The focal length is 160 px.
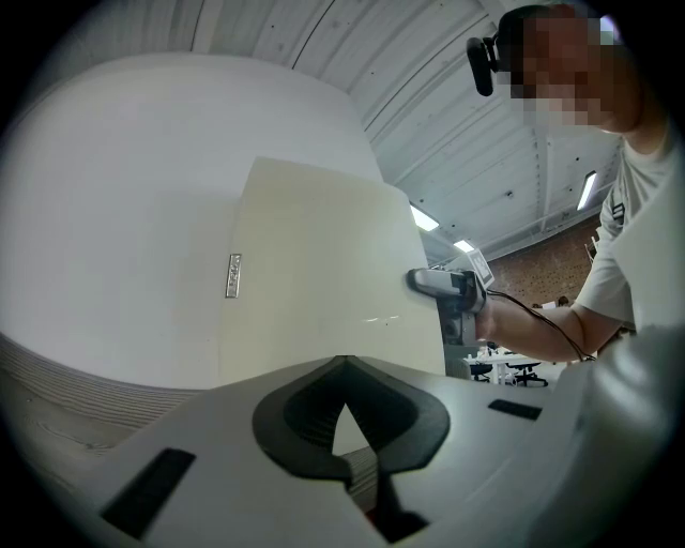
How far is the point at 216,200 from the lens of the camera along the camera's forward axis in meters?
0.199

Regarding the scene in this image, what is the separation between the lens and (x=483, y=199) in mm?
1949

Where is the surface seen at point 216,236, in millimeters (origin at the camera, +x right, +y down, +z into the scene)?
(-174, -51, 187)

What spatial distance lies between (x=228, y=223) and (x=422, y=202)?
250.2 cm

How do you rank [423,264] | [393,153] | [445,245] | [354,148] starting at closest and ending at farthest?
[423,264] → [354,148] → [393,153] → [445,245]

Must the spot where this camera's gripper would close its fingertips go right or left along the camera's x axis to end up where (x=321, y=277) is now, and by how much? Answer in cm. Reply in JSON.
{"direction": "left", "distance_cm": 2.8}

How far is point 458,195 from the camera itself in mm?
1915

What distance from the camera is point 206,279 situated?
0.543 feet

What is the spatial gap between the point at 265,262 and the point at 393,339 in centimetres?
14.8

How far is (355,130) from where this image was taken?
1.821ft

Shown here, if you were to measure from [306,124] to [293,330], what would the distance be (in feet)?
1.918

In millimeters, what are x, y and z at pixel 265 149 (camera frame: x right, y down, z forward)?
(-168, -270, 282)

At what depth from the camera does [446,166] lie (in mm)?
1477

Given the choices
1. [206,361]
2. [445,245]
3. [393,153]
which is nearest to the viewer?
[206,361]

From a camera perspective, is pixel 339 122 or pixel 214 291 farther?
pixel 339 122

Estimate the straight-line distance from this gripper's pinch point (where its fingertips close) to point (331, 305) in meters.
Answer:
0.050

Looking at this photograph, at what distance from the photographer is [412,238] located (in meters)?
0.220

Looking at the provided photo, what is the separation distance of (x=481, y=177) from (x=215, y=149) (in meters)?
2.662

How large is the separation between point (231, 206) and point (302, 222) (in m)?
0.148

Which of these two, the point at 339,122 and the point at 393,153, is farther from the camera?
the point at 393,153

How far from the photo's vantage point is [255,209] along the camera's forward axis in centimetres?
14.9

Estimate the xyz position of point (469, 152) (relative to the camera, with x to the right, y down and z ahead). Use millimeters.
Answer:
(1389, -1329, 1257)

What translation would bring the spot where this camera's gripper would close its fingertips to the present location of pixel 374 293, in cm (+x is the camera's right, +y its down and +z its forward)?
(2.4, -3.2, 5.6)

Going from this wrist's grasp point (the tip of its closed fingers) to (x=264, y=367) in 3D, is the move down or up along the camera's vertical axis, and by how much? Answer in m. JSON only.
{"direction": "down", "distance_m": 0.029}

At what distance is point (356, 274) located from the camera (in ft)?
0.542

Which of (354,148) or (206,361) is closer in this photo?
(206,361)

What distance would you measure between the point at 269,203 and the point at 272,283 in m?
0.085
